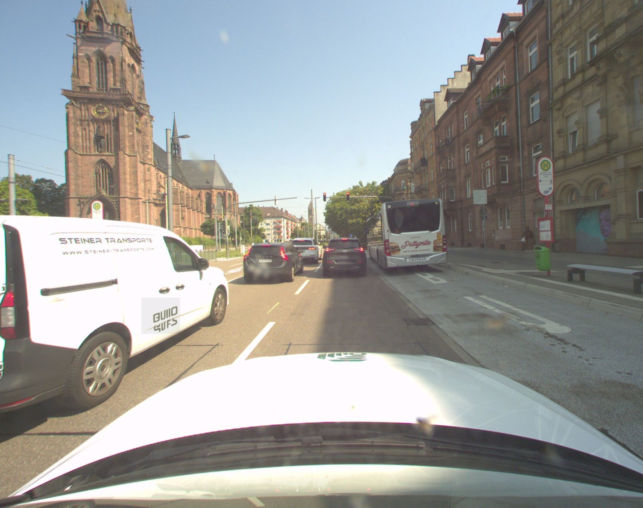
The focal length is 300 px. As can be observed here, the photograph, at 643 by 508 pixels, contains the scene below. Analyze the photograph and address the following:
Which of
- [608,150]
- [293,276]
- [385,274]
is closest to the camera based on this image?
[293,276]

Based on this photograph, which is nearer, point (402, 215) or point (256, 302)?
point (256, 302)

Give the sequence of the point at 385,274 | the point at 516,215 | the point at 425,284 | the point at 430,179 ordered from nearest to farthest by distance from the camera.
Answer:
1. the point at 425,284
2. the point at 385,274
3. the point at 516,215
4. the point at 430,179

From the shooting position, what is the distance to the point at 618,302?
199 inches

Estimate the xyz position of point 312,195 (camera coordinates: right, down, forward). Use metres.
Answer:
(-1.34, -9.76, 50.69)

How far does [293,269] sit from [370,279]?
301 centimetres

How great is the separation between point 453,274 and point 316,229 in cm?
5042

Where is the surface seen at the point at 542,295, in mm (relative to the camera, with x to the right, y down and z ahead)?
(5066, 929, 6679)

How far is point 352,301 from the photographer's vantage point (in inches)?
297

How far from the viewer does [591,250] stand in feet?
53.3

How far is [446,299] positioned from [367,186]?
219ft

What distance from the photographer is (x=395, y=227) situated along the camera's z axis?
12.1m

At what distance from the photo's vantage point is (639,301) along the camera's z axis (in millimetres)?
5077

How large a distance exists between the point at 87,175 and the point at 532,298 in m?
79.8

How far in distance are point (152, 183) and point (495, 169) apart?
248ft

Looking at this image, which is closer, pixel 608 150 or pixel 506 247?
pixel 608 150

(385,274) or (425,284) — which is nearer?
(425,284)

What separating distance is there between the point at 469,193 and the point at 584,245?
592 inches

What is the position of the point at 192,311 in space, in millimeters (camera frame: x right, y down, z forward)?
(-1975, 873, 4841)

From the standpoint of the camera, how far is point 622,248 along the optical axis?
1311cm

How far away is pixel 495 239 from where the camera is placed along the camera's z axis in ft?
81.0

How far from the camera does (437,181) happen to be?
35033 millimetres

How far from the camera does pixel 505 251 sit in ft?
69.0
